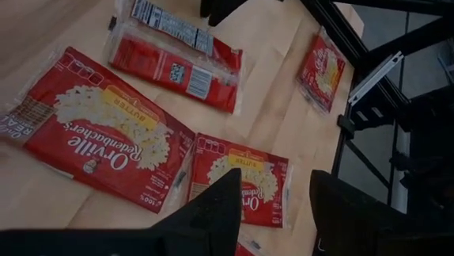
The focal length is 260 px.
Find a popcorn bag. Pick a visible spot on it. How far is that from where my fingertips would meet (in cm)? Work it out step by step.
Where the fingertips would meet: pixel (278, 181), depth ≈ 11.0 cm
Popcorn bag: pixel (83, 121), depth ≈ 24.1 cm
Ahead = object depth − fingertip depth = 24.1 − 11.0 = 13.1 cm
Right of the fingertips ≈ -17.3 cm
Down from the fingertips ≈ -3.3 cm
Total distance = √(ahead² + right² + down²) = √(13.1² + (-17.3)² + (-3.3)²) = 21.9 cm
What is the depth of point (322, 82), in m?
0.509
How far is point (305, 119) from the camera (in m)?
0.477
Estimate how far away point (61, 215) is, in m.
0.231
